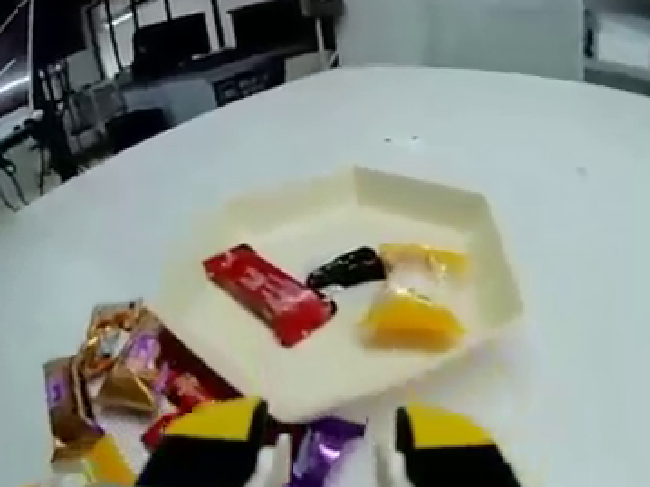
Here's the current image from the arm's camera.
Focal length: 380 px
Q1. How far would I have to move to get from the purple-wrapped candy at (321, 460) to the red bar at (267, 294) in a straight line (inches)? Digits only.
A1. 4.0

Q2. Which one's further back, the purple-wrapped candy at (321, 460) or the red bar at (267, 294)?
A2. red bar

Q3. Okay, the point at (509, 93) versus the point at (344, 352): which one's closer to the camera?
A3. point at (344, 352)

